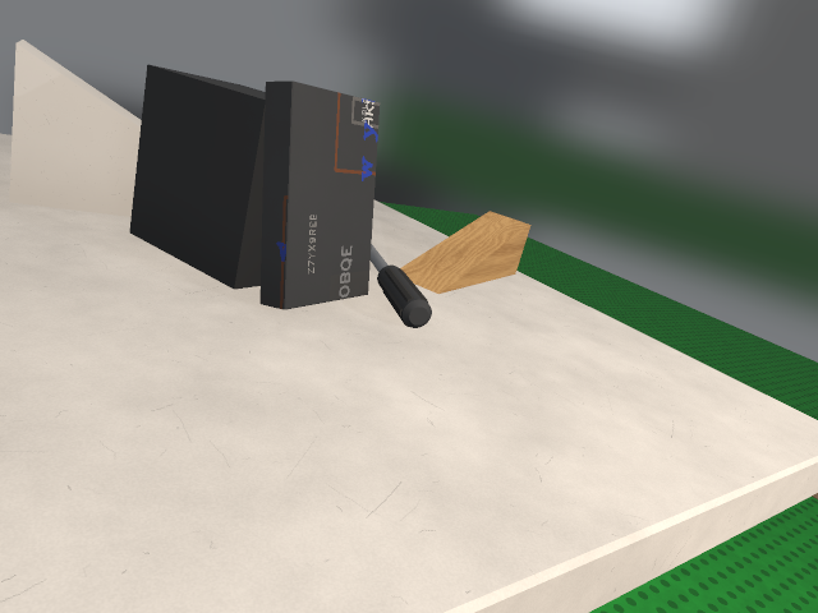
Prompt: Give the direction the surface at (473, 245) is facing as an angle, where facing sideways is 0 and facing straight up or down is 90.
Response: approximately 72°

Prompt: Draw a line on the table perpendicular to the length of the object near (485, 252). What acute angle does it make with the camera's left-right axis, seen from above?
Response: approximately 28°

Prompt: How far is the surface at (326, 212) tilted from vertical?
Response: approximately 12°

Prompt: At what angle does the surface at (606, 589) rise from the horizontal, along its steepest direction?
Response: approximately 90°

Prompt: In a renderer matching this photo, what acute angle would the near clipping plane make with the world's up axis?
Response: approximately 18°

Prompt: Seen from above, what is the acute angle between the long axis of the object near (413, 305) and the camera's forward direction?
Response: approximately 21°

